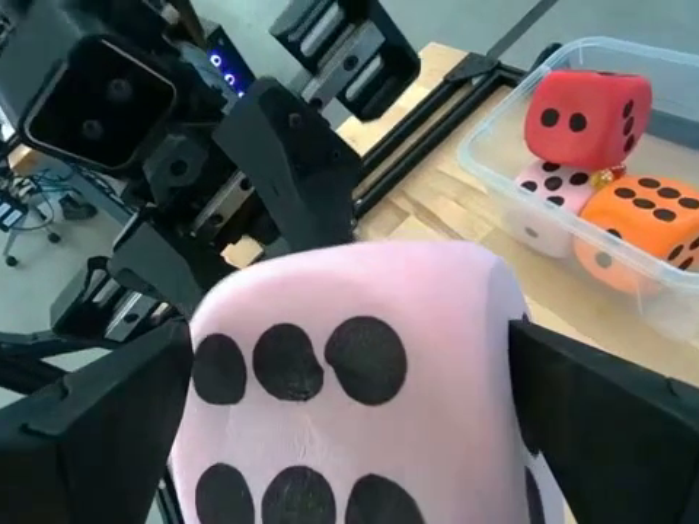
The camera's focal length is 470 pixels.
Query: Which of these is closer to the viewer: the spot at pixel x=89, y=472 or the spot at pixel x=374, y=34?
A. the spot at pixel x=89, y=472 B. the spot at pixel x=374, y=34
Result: A
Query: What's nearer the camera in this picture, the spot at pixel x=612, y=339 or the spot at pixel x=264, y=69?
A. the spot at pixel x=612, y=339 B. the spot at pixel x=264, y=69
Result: A
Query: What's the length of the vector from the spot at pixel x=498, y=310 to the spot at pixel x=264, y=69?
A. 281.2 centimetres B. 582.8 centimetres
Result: A
